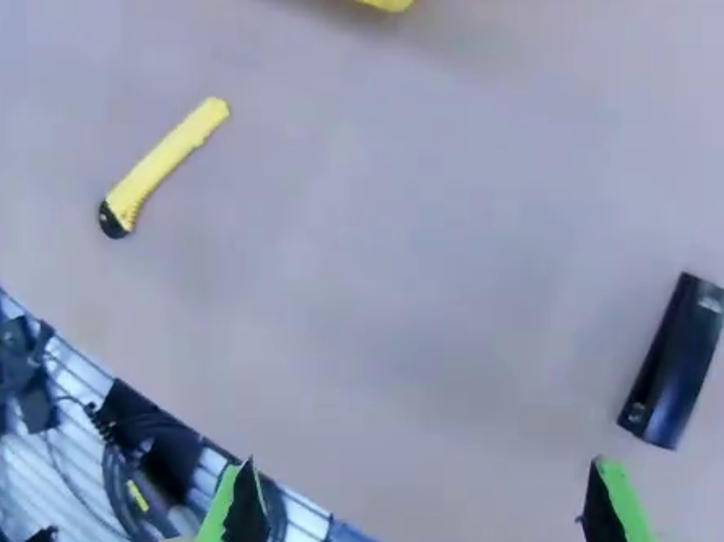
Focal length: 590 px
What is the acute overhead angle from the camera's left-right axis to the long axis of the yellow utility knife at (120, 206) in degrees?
approx. 39 degrees
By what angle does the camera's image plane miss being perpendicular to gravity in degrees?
approx. 15 degrees
